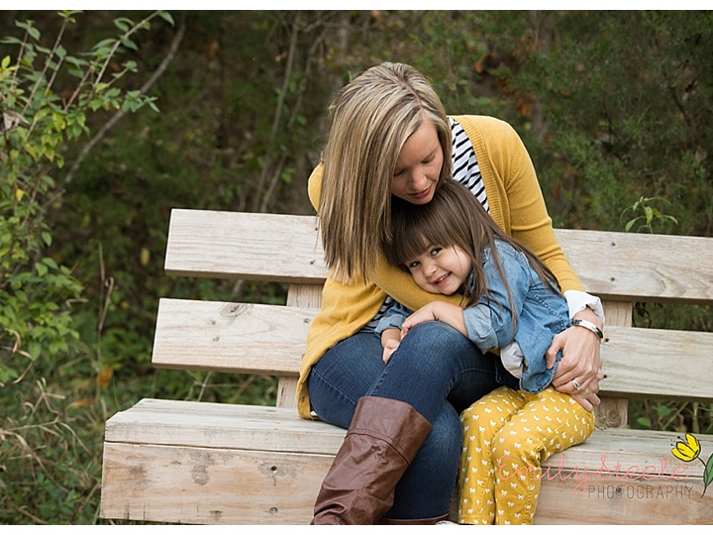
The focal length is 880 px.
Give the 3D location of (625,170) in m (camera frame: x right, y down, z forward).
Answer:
(0.91, -0.33, 2.96)

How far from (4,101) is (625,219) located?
1995 millimetres

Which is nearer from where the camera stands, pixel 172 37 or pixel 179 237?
pixel 179 237

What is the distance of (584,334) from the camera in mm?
2016

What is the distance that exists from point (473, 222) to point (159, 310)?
97 centimetres

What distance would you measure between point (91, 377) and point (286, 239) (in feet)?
5.47

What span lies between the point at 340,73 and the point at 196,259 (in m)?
2.20

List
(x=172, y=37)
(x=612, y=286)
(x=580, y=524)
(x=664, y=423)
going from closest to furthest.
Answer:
1. (x=580, y=524)
2. (x=612, y=286)
3. (x=664, y=423)
4. (x=172, y=37)

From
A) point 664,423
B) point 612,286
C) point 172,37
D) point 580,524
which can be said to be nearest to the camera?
point 580,524

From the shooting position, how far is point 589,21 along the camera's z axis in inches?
124

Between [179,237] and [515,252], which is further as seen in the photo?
[179,237]

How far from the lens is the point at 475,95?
3938 millimetres

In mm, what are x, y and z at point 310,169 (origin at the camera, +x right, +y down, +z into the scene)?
(-249, -528, 4754)

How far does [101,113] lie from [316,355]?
2837 millimetres

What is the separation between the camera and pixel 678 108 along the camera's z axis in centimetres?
294

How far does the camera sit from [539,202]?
7.45ft

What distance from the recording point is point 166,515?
1.90 meters

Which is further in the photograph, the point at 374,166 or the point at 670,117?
the point at 670,117

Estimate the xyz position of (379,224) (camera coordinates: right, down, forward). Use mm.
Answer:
(53, -97, 1985)

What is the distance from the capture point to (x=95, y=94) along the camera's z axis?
293 cm

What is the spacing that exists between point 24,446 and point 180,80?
2.39 m

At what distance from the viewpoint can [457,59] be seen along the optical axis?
11.2 ft

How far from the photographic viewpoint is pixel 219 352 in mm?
2433
